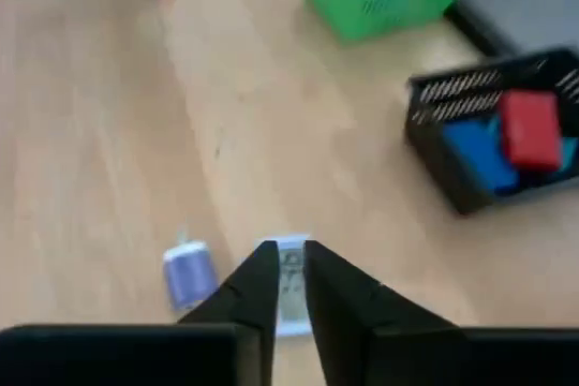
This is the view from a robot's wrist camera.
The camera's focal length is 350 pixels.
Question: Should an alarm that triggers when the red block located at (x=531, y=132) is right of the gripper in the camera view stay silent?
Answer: no

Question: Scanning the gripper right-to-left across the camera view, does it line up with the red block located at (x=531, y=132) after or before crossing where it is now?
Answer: before

